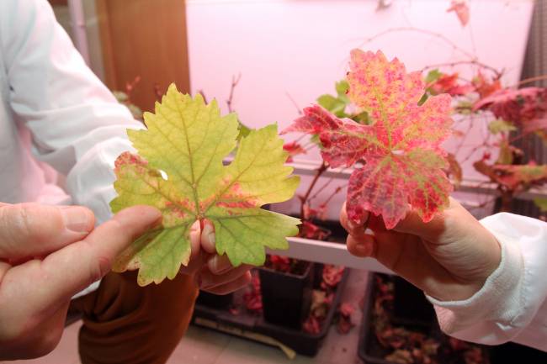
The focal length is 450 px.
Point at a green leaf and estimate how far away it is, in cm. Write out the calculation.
Pixel: (203, 186)
Edge pixels: (117, 174), (289, 197)
Apparent size = √((289 − 117)² + (197 − 174)²) = 174 px
Physical size ≈ 11.6 cm
Distance from the camera = focal length × physical size / apparent size = 450 × 11.6 / 174 = 30.0 cm
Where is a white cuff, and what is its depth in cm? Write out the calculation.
Pixel: (490, 294)
Edge pixels: (450, 333), (522, 258)
Apparent size = √((522 − 450)² + (333 − 258)²) = 104 px
Physical size ≈ 9.0 cm
Distance from the camera = focal length × physical size / apparent size = 450 × 9.0 / 104 = 38.9 cm
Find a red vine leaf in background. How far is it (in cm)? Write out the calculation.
Pixel: (387, 140)
Edge pixels: (357, 50), (426, 221)
Apparent size = √((426 − 357)² + (221 − 50)²) = 184 px
Physical size ≈ 12.4 cm
Distance from the camera = focal length × physical size / apparent size = 450 × 12.4 / 184 = 30.3 cm
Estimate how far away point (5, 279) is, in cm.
28.1
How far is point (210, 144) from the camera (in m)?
0.303
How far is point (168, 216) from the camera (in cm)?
31.8
